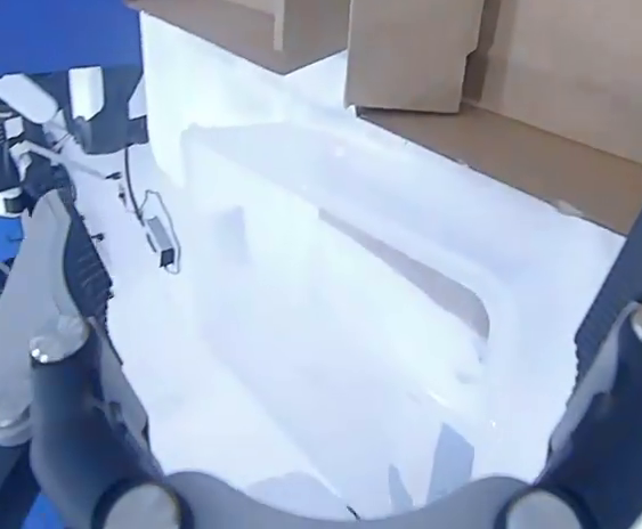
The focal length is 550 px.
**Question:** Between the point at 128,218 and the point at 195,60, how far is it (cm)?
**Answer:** Approx. 293 centimetres.

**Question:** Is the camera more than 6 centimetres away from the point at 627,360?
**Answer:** Yes.

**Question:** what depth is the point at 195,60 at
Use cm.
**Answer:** Approx. 58 centimetres.

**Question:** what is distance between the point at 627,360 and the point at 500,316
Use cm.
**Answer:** Approx. 15 centimetres.

